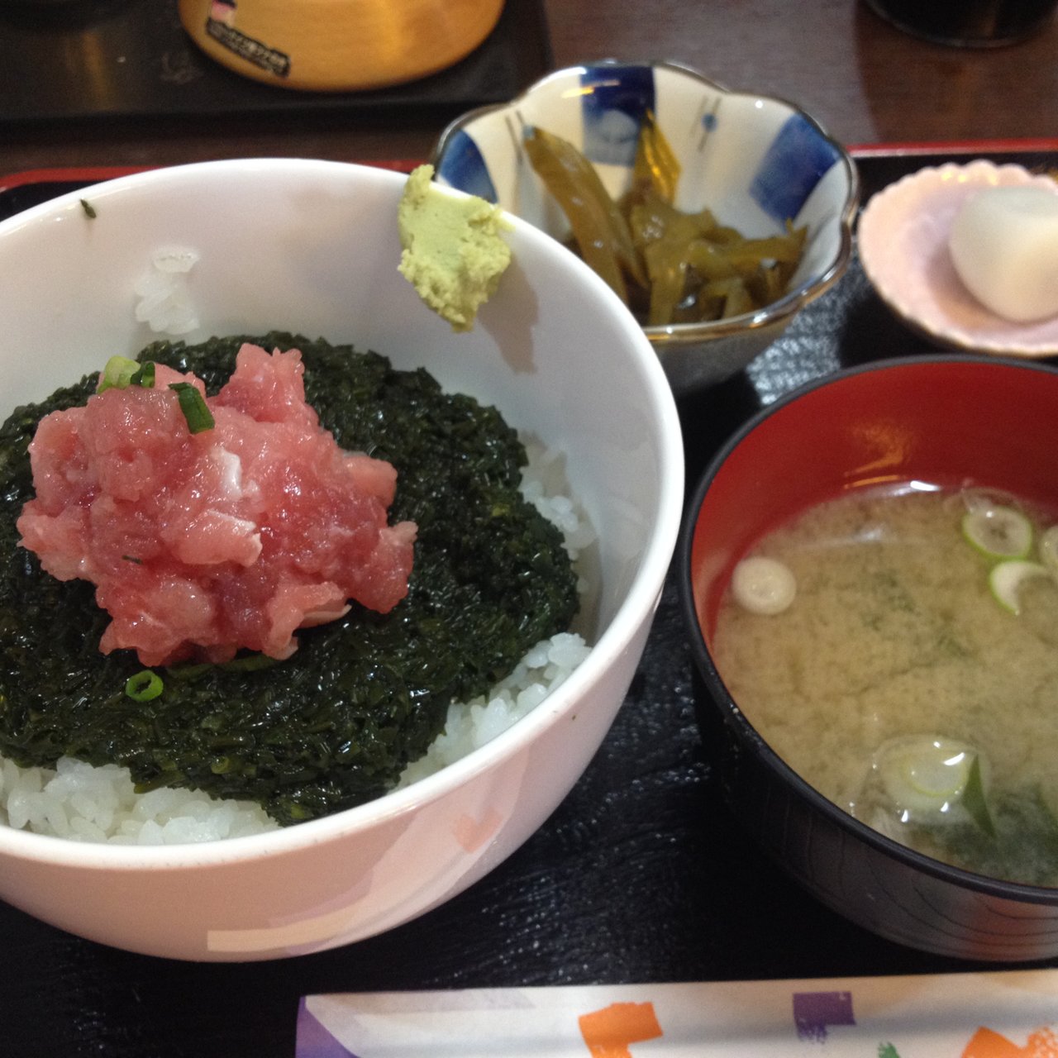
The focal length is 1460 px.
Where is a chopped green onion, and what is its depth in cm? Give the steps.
Position in the image: (978, 799)
Edges: (974, 758), (988, 836)
Size in pixels = sqrt((988 - 974)^2 + (836 - 758)^2) = 79 px
Physical size ≈ 1.5 cm
Depth = focal length * physical size / size in pixels = 1460 * 1.5 / 79 = 27.7 cm
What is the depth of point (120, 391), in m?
0.246
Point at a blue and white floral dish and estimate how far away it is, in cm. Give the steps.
Position in the image: (715, 174)
Edges: (471, 111), (849, 251)
Size in pixels = sqrt((849 - 471)^2 + (251 - 111)^2) = 403 px
Physical size ≈ 10.8 cm
Depth = focal length * physical size / size in pixels = 1460 * 10.8 / 403 = 39.1 cm
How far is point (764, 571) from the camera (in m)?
0.315
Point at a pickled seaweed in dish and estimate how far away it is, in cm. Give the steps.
Position in the image: (662, 238)
Edges: (525, 150), (770, 302)
Size in pixels = sqrt((770 - 525)^2 + (302 - 150)^2) = 288 px
Physical size ≈ 7.5 cm
Depth = focal length * physical size / size in pixels = 1460 * 7.5 / 288 = 38.0 cm
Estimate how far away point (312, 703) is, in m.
0.257
